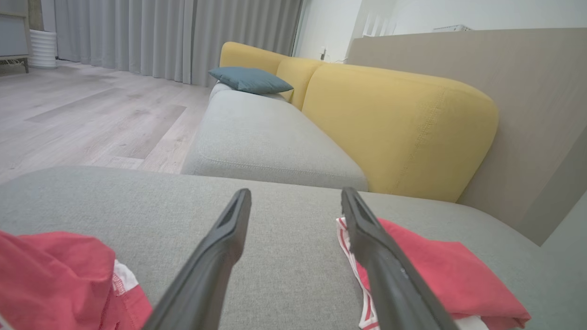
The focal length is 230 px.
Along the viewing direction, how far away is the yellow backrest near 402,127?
700 millimetres.

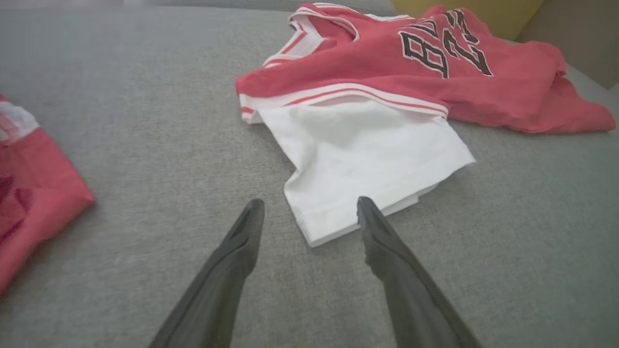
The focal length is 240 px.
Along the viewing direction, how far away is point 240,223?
89 millimetres.

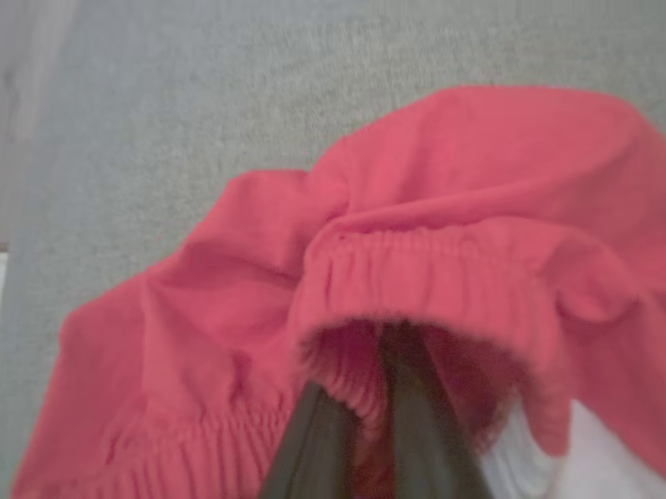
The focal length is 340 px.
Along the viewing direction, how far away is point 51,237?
163 millimetres.

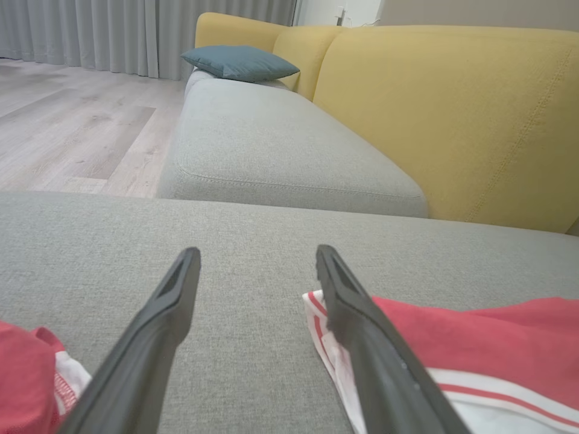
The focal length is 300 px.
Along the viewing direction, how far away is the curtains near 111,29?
2845 millimetres.

